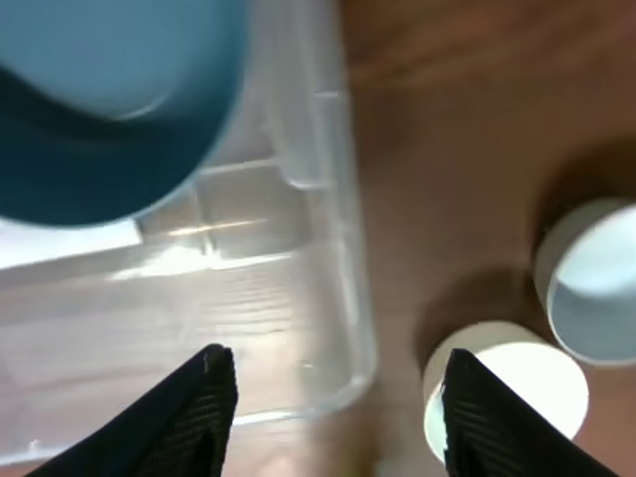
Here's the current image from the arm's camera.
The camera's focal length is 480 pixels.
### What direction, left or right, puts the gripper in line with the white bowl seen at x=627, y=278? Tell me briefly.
Right, I think.

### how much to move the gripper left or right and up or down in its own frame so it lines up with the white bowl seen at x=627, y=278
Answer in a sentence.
Move the gripper 0.222 m to the right and 0.123 m down.

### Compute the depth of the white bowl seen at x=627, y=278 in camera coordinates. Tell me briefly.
0.357 m from the camera.

